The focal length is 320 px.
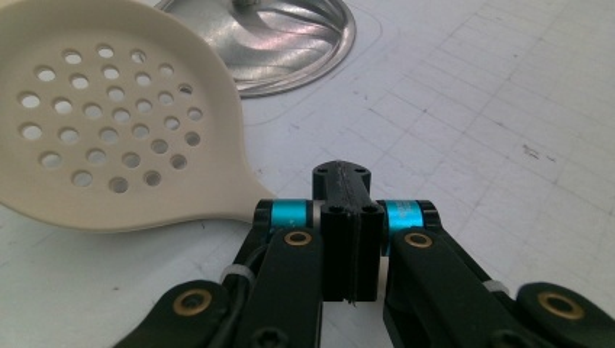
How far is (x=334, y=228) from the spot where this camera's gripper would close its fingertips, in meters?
0.039

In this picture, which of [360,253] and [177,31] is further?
[177,31]

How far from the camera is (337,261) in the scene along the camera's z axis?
0.076 m

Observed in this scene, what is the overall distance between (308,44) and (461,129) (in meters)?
0.107

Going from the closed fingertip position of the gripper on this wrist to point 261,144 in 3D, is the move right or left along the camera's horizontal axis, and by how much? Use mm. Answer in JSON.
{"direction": "left", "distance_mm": 33}

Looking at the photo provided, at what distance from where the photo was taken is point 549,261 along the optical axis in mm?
127

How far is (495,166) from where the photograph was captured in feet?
0.506

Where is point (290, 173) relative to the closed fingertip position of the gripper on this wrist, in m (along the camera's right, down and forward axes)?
(-0.018, -0.008, 0.037)

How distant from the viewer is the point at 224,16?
8.21 inches

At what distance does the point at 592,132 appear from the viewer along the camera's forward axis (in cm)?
16.7

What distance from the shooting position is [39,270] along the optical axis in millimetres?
123

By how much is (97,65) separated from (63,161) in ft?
0.123

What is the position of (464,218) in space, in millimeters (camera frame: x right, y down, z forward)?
(69, 19, 138)

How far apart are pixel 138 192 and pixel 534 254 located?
157 millimetres

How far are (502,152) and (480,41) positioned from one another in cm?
9.9

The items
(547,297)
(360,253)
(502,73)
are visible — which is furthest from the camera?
(502,73)

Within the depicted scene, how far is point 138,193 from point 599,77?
0.263 metres

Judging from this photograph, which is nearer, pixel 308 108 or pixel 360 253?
pixel 360 253

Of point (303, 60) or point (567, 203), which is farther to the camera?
point (303, 60)

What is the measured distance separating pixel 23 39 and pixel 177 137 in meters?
0.054

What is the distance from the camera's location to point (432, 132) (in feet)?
0.545

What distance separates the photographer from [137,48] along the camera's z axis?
0.412 ft

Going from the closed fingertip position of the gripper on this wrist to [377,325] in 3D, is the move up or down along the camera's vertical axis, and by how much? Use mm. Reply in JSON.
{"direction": "down", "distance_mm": 48}

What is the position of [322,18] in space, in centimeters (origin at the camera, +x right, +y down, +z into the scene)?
(1.0, -10.8, 21.8)

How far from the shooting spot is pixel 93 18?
11.0 cm

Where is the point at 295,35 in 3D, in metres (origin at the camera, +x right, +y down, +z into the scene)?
(-0.008, -0.090, 0.204)

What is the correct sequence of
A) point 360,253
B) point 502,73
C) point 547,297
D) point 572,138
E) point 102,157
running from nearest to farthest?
point 547,297 → point 360,253 → point 102,157 → point 572,138 → point 502,73
